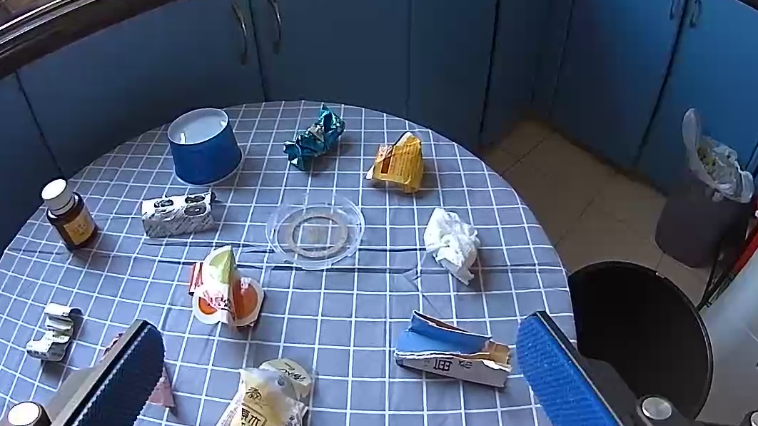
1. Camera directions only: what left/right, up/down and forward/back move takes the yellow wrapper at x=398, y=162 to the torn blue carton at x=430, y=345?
0.4 inches to the right / 5.8 inches down / 5.0 inches back.
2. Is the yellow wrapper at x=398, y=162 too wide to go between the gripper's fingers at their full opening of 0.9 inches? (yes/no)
Yes.
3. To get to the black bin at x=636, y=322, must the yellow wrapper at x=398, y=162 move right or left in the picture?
Right.
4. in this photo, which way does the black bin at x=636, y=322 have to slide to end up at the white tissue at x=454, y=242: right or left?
Left.
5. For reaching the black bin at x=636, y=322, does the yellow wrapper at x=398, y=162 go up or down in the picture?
Down.
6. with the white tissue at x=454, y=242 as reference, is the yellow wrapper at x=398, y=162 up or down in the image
Up.
